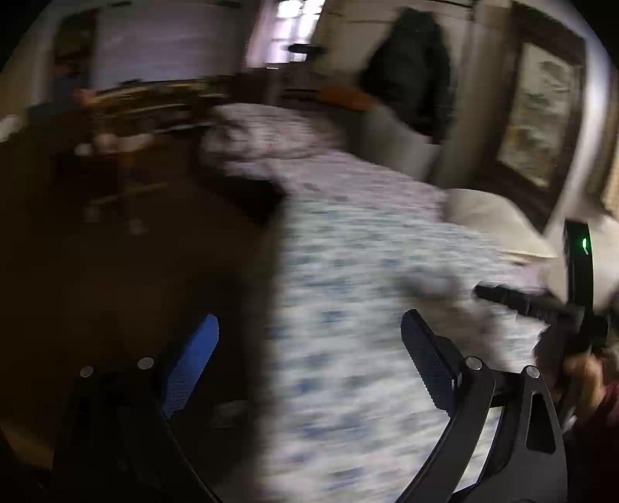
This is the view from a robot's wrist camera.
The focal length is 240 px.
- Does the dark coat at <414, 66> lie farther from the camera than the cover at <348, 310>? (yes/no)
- yes
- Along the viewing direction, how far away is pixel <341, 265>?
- Its depth is about 29.2 cm.
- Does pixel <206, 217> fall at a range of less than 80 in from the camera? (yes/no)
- yes
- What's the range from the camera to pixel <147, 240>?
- Somewhere near 99.0 cm.
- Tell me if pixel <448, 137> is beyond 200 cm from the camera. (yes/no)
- no
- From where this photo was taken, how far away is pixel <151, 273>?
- Somewhere near 85.0 cm.
